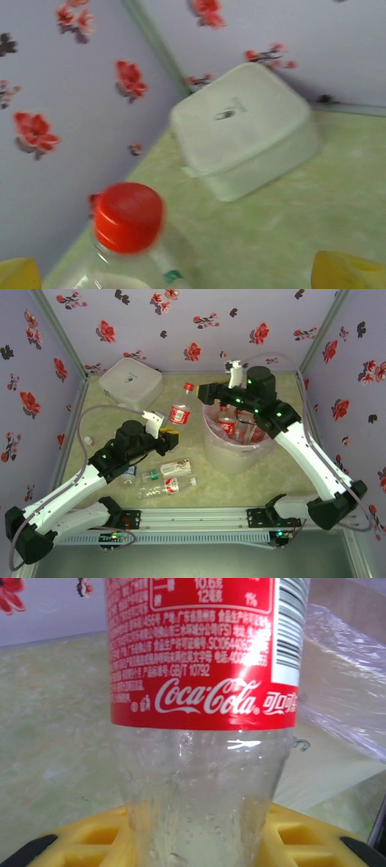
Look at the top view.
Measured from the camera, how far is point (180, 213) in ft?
2.070

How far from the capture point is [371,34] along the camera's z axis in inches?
20.16

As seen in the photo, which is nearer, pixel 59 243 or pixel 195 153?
pixel 195 153

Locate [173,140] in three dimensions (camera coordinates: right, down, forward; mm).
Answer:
(-49, -9, 799)

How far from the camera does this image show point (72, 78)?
2.359 ft

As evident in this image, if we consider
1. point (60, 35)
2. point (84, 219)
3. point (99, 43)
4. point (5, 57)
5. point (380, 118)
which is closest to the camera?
point (380, 118)

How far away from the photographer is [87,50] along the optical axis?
730mm

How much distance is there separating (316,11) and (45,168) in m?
0.633

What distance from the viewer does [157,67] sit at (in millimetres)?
872

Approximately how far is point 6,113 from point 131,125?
31.2cm

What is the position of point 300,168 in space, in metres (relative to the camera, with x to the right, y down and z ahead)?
(0.188, 0.042, 0.573)

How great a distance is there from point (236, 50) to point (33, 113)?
467mm

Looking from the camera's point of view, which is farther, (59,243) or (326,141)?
(59,243)

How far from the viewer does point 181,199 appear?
2.140 ft

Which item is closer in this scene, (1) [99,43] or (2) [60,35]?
(2) [60,35]

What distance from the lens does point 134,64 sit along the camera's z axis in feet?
2.698

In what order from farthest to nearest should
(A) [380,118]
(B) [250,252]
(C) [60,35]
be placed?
1. (C) [60,35]
2. (A) [380,118]
3. (B) [250,252]

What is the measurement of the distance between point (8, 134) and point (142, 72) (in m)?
0.367

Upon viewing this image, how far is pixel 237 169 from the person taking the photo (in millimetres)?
539

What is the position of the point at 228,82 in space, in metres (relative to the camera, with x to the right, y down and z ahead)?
(0.075, -0.131, 0.686)

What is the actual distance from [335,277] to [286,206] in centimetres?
47.2

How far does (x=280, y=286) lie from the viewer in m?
0.456

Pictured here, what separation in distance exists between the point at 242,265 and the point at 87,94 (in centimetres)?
51.7
